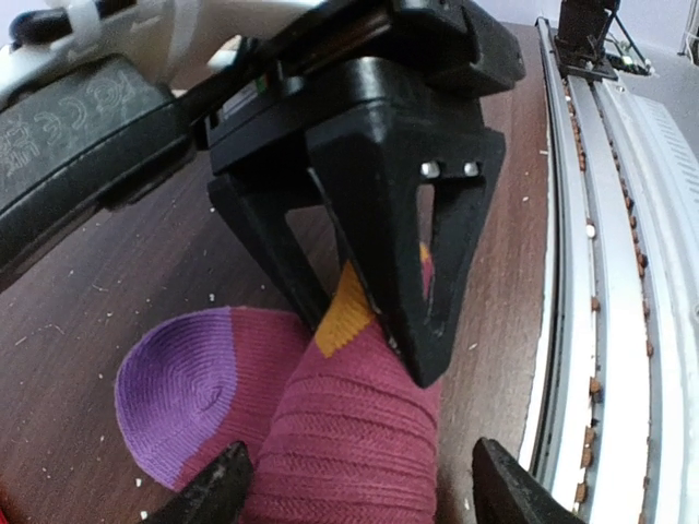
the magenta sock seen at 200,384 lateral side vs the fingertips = Left.
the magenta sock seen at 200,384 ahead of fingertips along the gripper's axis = 3.7 centimetres.
